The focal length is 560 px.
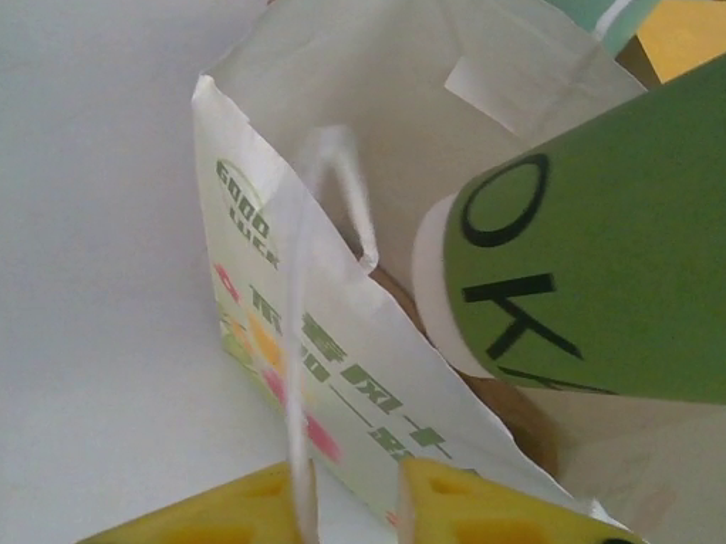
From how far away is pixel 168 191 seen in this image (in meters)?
0.43

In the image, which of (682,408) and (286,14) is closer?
(286,14)

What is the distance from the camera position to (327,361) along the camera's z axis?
0.577 feet

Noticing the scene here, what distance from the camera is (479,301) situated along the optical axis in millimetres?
148

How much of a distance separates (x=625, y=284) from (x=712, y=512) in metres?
0.14

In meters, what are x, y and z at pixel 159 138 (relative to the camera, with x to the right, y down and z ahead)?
(-0.163, -0.107, 0.443)

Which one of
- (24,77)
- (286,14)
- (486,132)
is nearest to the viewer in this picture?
(286,14)

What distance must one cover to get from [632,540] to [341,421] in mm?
155

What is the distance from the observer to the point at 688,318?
10.6cm

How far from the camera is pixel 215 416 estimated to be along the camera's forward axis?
364 millimetres

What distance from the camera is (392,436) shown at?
7.12 inches

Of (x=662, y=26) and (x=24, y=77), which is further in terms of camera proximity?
(x=662, y=26)

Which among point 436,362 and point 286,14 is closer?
point 436,362

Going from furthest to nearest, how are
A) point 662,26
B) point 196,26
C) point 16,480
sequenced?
point 662,26, point 196,26, point 16,480

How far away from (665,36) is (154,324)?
1.814 ft

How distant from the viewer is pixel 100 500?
33.0 centimetres

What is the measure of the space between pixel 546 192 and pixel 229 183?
90 millimetres

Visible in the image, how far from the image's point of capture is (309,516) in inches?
3.25

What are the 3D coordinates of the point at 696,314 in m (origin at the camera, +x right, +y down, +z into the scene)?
(0.062, 0.008, 0.105)

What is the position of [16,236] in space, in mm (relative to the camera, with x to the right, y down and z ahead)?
(-246, -25, 386)

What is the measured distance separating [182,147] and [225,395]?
204mm

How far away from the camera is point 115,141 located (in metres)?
0.43

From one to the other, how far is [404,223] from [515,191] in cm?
19.1
